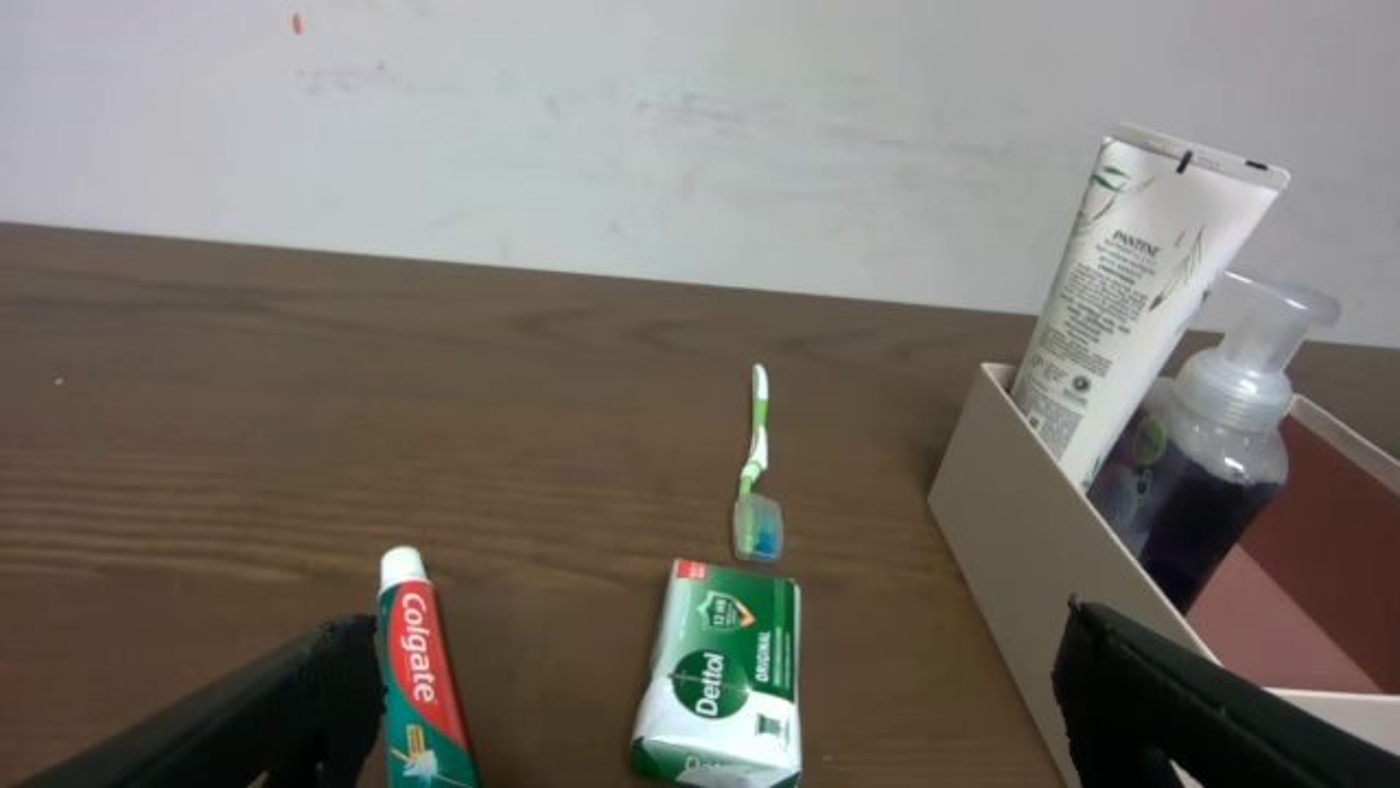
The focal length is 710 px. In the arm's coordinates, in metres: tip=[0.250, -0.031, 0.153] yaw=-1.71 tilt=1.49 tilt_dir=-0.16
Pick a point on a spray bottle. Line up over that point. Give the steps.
Spray bottle: pixel (1193, 473)
Where the gripper would land: below the picture
Error right in the picture: about 0.221 m
Error up in the picture: about 0.174 m
Picture right, in the arm's axes = (cos(yaw), sin(yaw)) = (cos(-1.71), sin(-1.71)) = (-0.139, -0.990)
Picture up, in the arm's axes = (-sin(yaw), cos(yaw)) = (0.990, -0.139)
Move = error right * picture right + error up * picture up = 0.221 * (-0.139, -0.990) + 0.174 * (0.990, -0.139) = (0.142, -0.243) m
Target = tip + move = (0.250, -0.031) + (0.142, -0.243) = (0.392, -0.274) m
Length of the move = sqrt(0.142^2 + (-0.243)^2) = 0.281 m
Lined up to begin with (within 0.02 m)? 0.281 >= 0.02, so no
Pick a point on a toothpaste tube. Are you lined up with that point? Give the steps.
Toothpaste tube: pixel (429, 758)
Where the gripper would land: below the picture
Error right in the picture: about -0.063 m
Error up in the picture: about 0.071 m
Picture right, in the arm's axes = (cos(yaw), sin(yaw)) = (cos(-1.71), sin(-1.71)) = (-0.139, -0.990)
Picture up, in the arm's axes = (-sin(yaw), cos(yaw)) = (0.990, -0.139)
Move = error right * picture right + error up * picture up = -0.063 * (-0.139, -0.990) + 0.071 * (0.990, -0.139) = (0.079, 0.053) m
Target = tip + move = (0.250, -0.031) + (0.079, 0.053) = (0.329, 0.022) m
Length of the move = sqrt(0.079^2 + 0.053^2) = 0.095 m
Lined up (within 0.02 m)? 0.095 >= 0.02, so no
